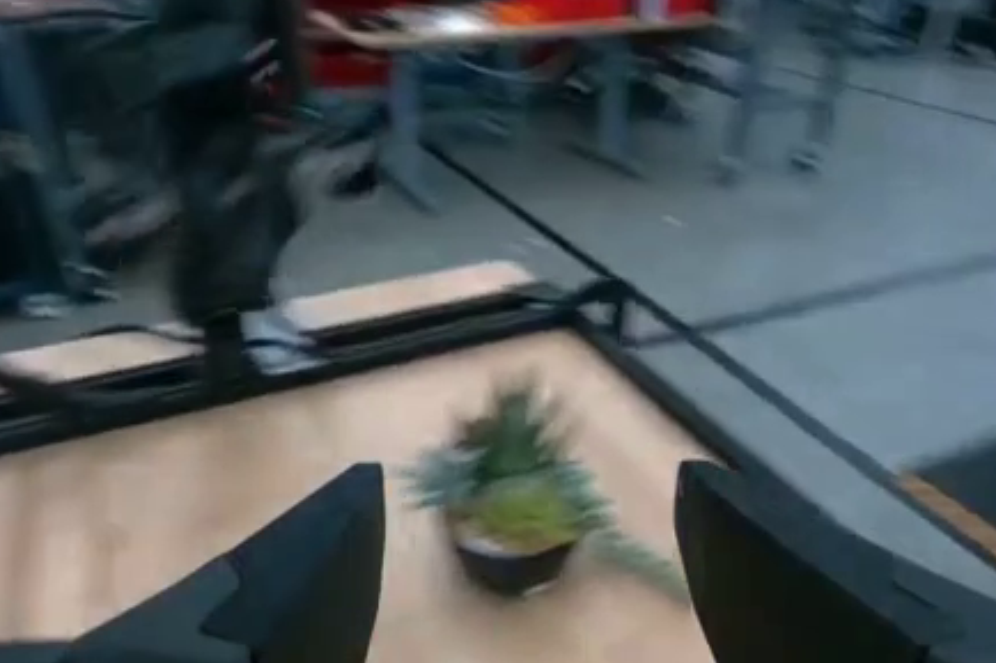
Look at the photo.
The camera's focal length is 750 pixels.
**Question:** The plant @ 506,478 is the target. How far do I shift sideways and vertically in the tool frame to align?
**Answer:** 0.021 m right, then 0.190 m down.

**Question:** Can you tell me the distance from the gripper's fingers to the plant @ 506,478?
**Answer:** Around 0.391 m.

